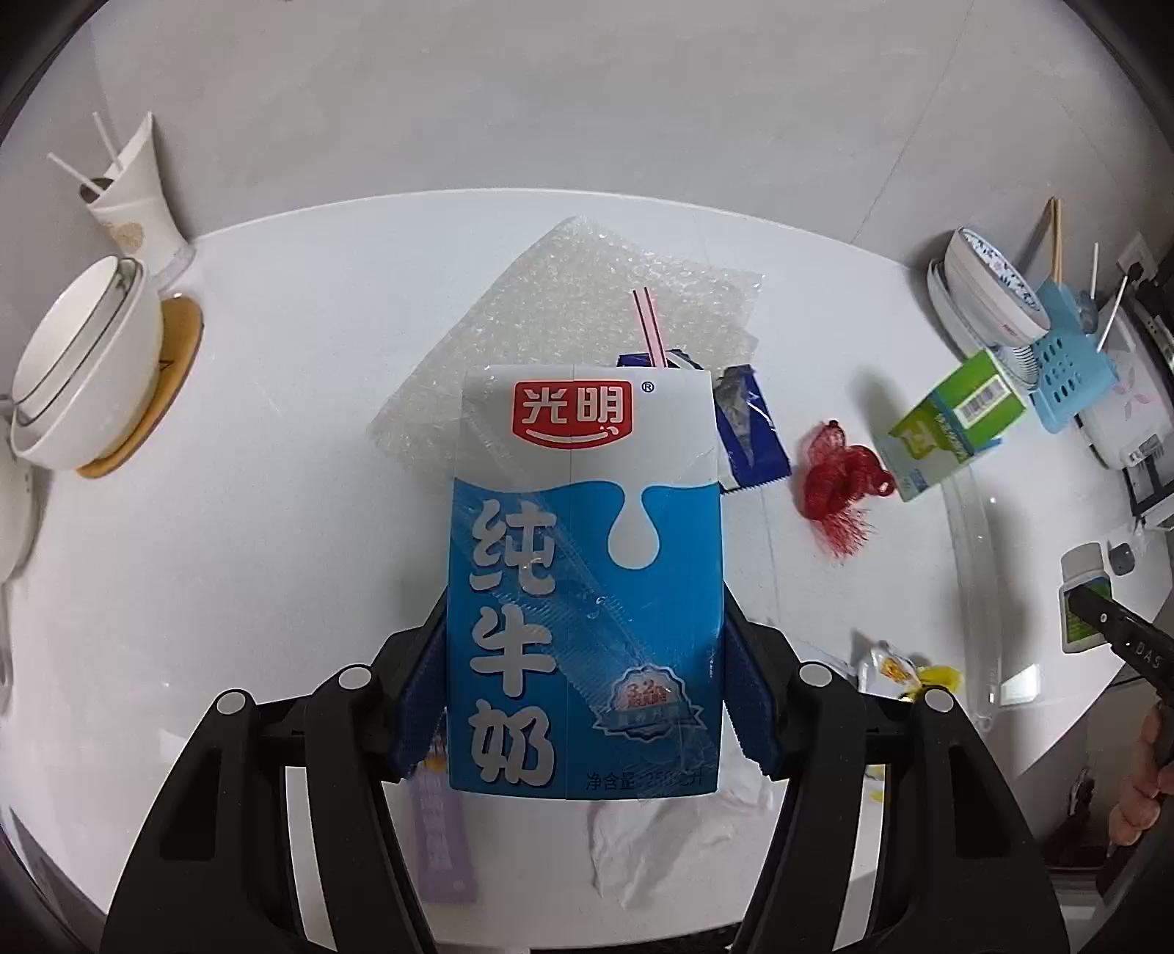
Between the milk carton at pixel [585, 551] and the bubble wrap sheet at pixel [560, 306], the one closer to the camera is the milk carton.
Edge to edge, the milk carton at pixel [585, 551] spans 61 mm.
